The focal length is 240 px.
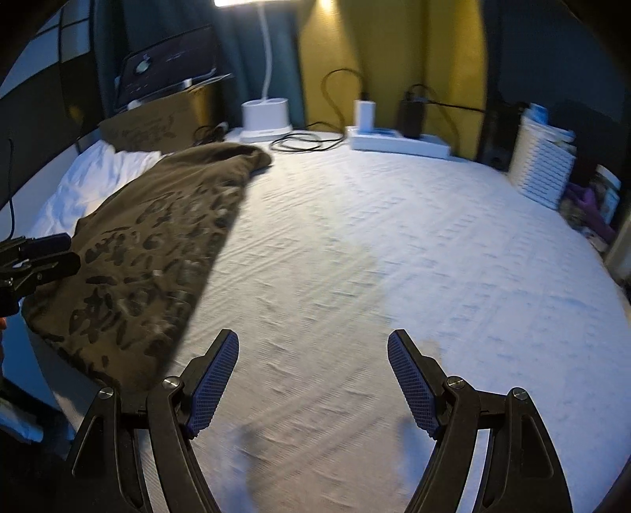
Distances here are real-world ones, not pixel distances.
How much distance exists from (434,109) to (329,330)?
43.2 centimetres

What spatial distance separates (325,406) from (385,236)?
0.517 feet

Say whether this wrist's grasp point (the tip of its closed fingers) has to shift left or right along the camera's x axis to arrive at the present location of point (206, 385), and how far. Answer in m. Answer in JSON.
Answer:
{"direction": "left", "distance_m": 0.040}

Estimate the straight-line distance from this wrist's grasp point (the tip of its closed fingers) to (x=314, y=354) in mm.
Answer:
25

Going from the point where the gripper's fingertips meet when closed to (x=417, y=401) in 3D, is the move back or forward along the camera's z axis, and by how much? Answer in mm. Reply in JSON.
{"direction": "back", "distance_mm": 52}

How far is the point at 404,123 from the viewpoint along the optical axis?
1.141 ft

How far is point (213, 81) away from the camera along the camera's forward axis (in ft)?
1.104

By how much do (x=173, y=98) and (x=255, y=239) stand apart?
380mm

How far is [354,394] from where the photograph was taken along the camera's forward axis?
129mm

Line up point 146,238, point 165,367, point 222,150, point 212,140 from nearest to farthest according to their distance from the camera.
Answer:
point 165,367 < point 146,238 < point 222,150 < point 212,140

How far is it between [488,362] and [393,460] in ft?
0.311

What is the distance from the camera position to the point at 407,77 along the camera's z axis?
31.7cm

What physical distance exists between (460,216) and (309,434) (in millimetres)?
266

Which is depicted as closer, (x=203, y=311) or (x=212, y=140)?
(x=203, y=311)

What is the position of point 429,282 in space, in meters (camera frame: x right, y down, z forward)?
(0.092, 0.011, 0.183)

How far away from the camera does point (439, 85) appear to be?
0.303 m

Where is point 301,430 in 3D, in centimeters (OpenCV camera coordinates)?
(-0.8, 9.1, 11.5)

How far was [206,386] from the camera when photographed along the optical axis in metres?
0.074

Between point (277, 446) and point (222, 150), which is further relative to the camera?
point (222, 150)

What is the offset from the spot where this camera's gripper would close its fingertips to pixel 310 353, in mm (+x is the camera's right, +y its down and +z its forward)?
(-4, 17, 19)

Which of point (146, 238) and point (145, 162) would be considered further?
point (145, 162)

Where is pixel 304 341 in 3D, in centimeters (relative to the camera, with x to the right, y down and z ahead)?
(-0.7, 4.7, 15.4)

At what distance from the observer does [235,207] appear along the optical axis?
0.797 feet

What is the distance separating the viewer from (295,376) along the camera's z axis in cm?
13.8

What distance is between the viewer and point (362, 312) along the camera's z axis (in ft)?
0.548

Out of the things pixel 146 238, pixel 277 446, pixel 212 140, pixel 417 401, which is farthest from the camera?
pixel 212 140

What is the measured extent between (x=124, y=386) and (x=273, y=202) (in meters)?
0.228
